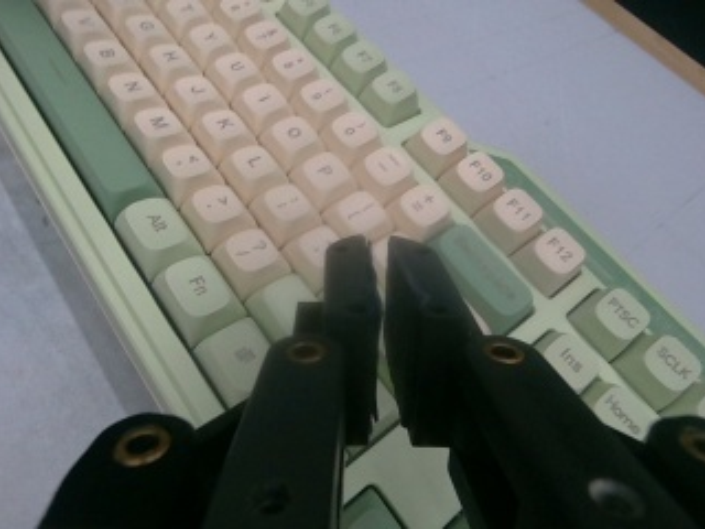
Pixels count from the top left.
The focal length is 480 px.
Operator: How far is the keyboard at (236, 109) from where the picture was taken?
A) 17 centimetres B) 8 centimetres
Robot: A
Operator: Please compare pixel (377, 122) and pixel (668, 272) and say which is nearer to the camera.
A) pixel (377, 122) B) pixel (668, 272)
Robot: A
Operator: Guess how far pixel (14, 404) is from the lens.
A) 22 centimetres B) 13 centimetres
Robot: B
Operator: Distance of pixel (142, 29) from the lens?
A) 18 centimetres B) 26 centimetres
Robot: A
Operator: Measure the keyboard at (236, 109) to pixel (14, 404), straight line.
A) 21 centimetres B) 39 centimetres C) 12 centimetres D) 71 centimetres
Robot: C
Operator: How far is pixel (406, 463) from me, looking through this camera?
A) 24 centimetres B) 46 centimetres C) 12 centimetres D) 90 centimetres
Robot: C
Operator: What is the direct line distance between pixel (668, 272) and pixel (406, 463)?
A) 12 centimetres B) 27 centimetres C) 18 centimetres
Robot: C
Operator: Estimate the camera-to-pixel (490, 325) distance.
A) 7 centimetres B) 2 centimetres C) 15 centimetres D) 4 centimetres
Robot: C
